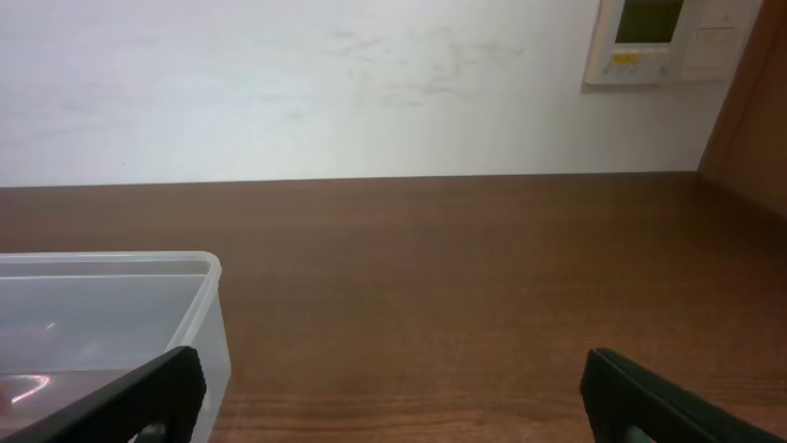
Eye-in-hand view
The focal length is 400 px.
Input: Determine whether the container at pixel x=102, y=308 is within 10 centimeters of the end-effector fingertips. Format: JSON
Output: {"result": false}
